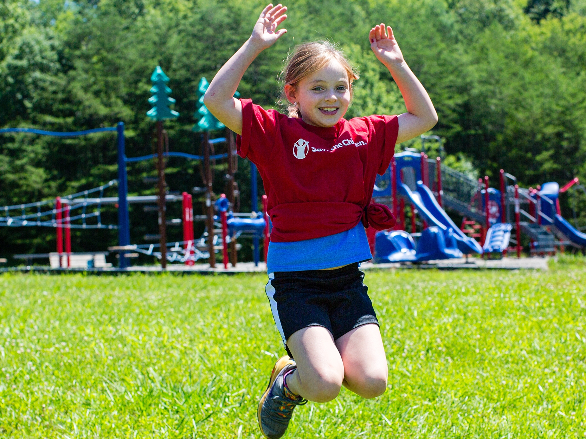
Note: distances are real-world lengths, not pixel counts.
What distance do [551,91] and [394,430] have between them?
119 feet

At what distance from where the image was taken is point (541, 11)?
63158mm

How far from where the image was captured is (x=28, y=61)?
129 ft

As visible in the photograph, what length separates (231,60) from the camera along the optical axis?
306 centimetres

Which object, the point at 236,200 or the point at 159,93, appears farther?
the point at 236,200

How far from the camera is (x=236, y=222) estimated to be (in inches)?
664

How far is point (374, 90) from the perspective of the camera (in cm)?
3556

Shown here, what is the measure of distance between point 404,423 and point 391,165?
13625 mm

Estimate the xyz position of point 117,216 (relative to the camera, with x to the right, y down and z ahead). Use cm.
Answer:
(-889, -13, 3836)

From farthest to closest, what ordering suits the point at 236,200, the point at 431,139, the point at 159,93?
the point at 431,139, the point at 236,200, the point at 159,93

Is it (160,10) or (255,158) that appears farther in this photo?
(160,10)

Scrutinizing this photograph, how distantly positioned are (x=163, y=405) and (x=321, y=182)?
1685 millimetres

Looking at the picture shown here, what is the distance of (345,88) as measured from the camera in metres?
3.24

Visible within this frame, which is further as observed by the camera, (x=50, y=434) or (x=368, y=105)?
(x=368, y=105)

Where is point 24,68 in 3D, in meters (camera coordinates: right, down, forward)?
(-13.90, -7.82, 39.25)

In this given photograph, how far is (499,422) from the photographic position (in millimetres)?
3772

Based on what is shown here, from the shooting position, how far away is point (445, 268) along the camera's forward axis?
48.3ft

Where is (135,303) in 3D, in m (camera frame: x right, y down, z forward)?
(-1.74, 0.93, 8.39)

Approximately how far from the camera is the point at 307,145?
10.1ft

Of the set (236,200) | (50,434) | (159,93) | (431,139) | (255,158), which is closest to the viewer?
(255,158)

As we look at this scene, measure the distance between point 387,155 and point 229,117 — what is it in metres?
0.75

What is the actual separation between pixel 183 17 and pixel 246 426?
38462mm

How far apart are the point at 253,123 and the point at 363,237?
66cm
